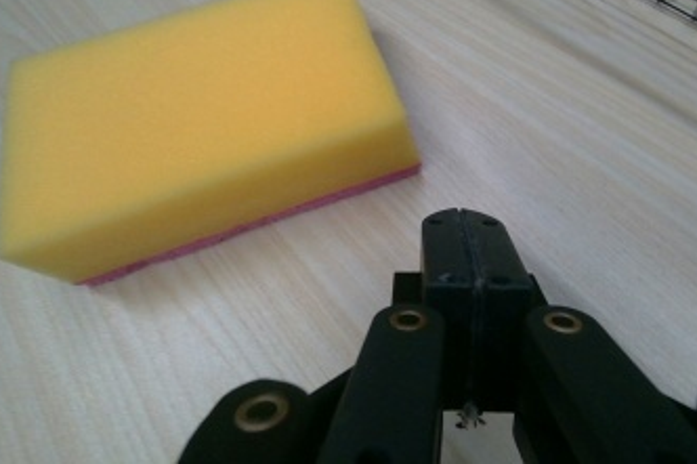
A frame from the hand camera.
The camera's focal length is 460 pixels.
Across, is the sponge bigger than 160 mm? Return JSON. Answer: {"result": false}
Distance of the sponge from the lens in millimetres? A rough figure will do. Return JSON. Answer: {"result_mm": 125}
Measure longest side of the sponge. Report lengths in millimetres. A rough figure will do. Return JSON. Answer: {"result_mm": 109}
